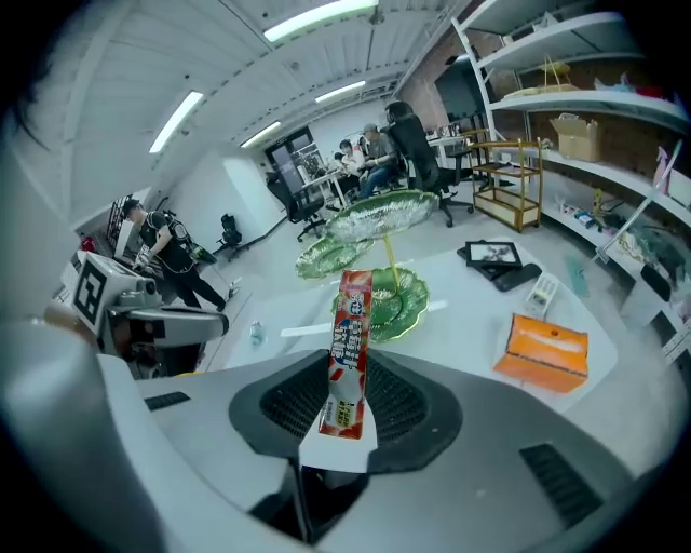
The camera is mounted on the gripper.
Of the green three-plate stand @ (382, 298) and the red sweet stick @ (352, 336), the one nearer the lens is the red sweet stick.
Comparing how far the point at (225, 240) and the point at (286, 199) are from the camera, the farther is the point at (225, 240).
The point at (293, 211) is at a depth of 2.34 m.
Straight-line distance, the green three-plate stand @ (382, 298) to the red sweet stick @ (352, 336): 0.32 m.
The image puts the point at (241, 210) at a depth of 3.60 m.
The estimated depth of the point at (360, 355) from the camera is 0.10 m.
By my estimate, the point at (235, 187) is 3.32 m from the camera.
